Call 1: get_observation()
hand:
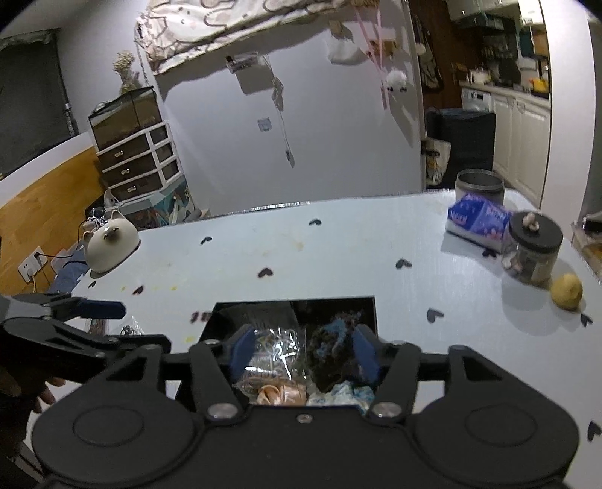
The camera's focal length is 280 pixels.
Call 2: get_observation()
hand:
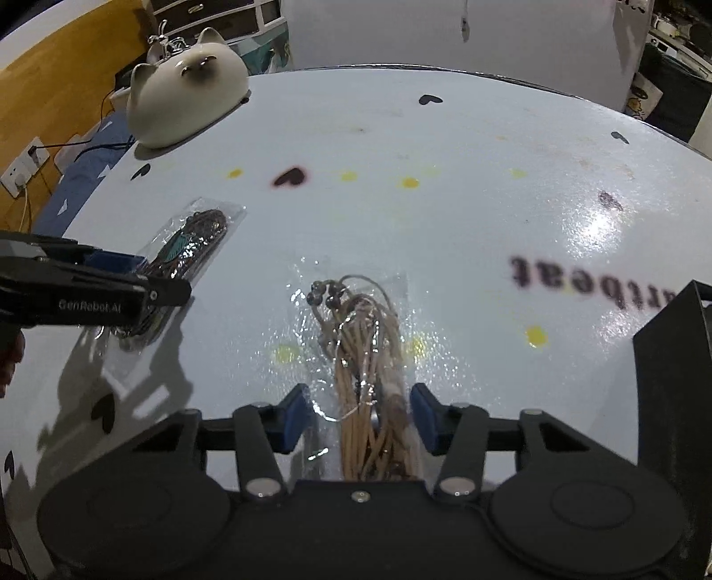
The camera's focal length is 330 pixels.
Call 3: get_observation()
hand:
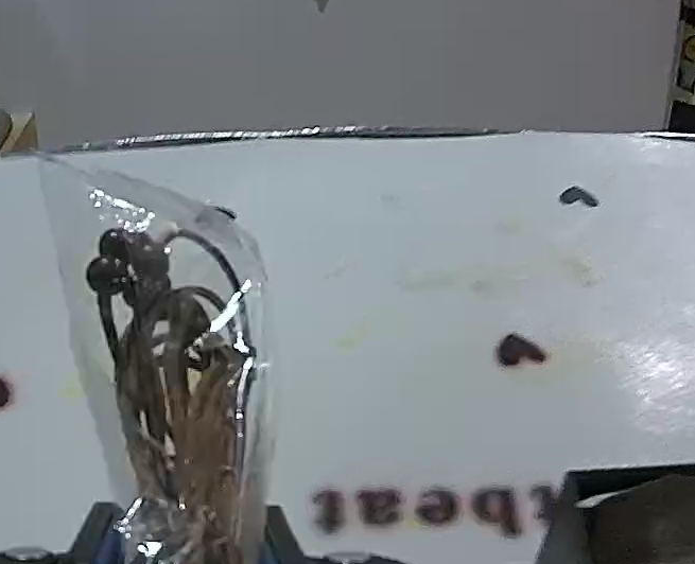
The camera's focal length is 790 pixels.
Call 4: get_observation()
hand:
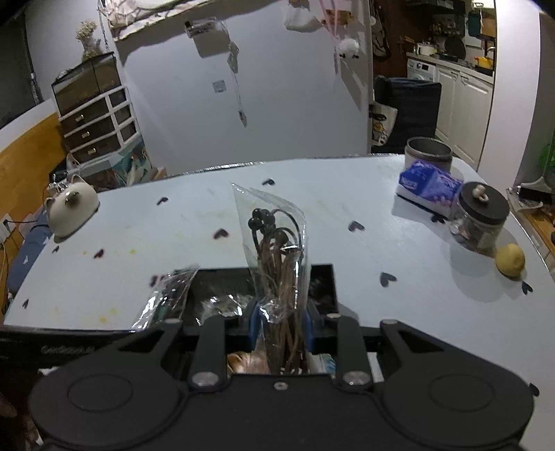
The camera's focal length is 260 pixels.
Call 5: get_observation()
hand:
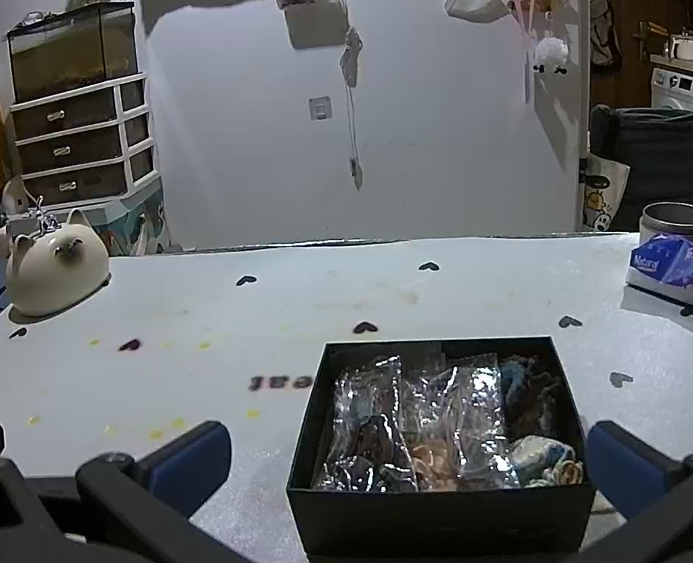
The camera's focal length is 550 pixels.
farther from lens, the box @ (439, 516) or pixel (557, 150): Pixel (557, 150)
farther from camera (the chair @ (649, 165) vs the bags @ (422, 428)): The chair
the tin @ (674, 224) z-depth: 0.659 m
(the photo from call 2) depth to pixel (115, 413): 0.173 m
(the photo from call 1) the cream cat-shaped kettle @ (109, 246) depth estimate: 0.601 m
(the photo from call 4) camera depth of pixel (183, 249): 0.438 m
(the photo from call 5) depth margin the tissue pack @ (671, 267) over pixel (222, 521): 0.194 m
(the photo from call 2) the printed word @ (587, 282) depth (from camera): 0.195 m
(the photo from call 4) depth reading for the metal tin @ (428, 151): 0.489 m
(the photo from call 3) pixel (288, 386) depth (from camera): 0.407 m
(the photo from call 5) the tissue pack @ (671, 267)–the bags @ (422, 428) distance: 0.406 m
